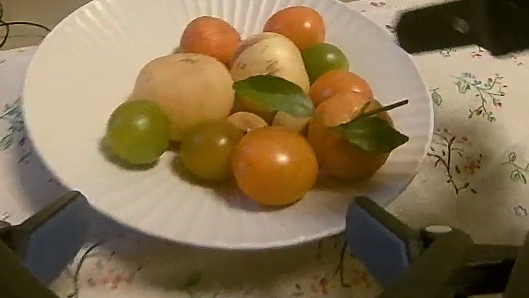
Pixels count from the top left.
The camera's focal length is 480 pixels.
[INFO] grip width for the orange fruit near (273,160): 35 mm
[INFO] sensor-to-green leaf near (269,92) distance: 196 mm
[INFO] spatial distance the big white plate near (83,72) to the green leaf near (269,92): 116 mm
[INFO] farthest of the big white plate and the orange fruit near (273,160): the big white plate
